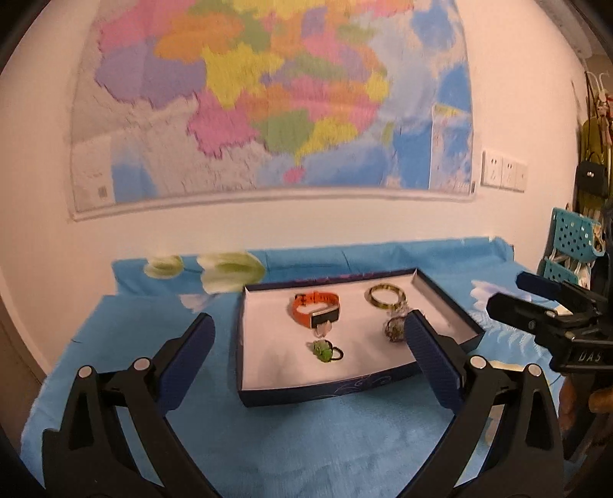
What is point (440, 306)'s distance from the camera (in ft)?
1.045

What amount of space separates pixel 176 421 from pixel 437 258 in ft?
1.750

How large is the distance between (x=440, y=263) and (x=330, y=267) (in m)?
0.254

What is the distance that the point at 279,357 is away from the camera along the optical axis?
247 mm

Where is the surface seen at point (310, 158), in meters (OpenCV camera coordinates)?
(0.003, -0.148, 0.377)

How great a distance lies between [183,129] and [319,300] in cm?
35.7

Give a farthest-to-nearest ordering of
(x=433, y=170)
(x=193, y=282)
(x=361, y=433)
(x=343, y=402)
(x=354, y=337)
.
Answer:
(x=433, y=170)
(x=193, y=282)
(x=354, y=337)
(x=343, y=402)
(x=361, y=433)

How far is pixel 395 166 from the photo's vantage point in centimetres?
40.4

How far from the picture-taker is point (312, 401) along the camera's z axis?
19.5 centimetres

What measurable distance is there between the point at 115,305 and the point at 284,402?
32.9cm

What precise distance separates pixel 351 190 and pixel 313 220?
87 millimetres

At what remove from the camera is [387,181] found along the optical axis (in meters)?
0.413

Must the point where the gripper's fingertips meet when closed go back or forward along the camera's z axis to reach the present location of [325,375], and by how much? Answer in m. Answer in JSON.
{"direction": "forward", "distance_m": 0.094}

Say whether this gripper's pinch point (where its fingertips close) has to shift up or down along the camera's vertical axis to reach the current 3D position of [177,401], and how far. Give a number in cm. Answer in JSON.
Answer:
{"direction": "down", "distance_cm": 2.3}

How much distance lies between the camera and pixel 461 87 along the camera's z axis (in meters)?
0.353

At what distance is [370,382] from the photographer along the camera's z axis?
0.648 ft

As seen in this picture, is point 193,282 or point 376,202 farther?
point 376,202

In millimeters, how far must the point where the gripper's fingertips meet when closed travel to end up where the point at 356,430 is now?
142

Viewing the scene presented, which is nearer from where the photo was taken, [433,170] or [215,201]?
[215,201]

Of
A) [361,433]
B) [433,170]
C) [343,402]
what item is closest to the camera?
[361,433]

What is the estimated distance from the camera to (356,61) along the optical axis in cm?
31.6

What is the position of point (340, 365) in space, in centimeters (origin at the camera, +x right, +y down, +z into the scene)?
(3.6, 13.2, 23.8)

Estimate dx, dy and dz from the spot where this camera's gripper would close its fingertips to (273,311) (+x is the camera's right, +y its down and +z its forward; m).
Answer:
(-0.049, 0.057, 0.194)

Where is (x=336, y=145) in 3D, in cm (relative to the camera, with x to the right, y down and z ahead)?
(4.8, -17.2, 37.4)

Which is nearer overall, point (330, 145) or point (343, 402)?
point (343, 402)

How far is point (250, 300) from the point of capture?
340mm

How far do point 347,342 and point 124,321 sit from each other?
0.330 meters
